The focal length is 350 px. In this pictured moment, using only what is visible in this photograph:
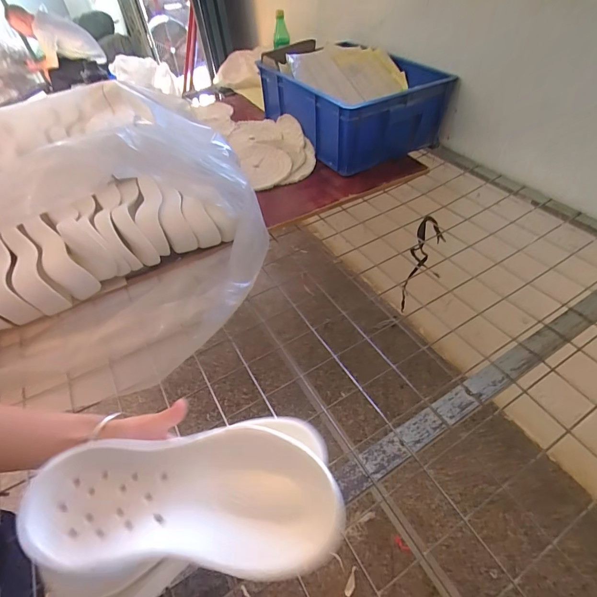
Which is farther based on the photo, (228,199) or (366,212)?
(366,212)

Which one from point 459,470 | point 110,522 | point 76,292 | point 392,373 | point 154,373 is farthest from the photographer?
point 392,373

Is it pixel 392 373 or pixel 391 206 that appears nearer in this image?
pixel 391 206

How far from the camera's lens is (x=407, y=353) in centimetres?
145.5

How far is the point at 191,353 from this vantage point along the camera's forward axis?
0.597m

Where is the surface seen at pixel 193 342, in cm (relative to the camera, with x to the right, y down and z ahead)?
(-18.5, 7.7, 61.0)

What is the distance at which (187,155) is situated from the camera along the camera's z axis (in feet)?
2.109

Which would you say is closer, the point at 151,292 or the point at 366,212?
the point at 151,292

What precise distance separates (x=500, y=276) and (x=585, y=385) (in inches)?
9.16

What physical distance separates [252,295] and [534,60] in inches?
29.56

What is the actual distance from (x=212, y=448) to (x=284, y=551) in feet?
0.335

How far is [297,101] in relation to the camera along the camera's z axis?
3.199 feet

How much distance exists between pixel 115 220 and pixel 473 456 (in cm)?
127.3

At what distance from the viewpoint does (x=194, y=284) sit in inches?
26.76

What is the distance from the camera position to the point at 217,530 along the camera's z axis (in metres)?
0.295

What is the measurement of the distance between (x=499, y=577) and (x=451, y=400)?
82.7cm

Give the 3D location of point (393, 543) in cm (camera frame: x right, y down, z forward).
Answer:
(28.0, 72.4, 102.3)

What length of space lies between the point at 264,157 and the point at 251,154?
36 millimetres

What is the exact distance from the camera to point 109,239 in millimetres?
639

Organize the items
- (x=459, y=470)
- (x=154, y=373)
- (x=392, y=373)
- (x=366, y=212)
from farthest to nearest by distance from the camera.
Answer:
(x=392, y=373) → (x=459, y=470) → (x=366, y=212) → (x=154, y=373)

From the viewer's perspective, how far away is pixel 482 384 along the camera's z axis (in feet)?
1.694

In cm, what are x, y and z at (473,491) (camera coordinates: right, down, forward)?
(55.6, 61.5, 110.1)

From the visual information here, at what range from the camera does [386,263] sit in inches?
29.27
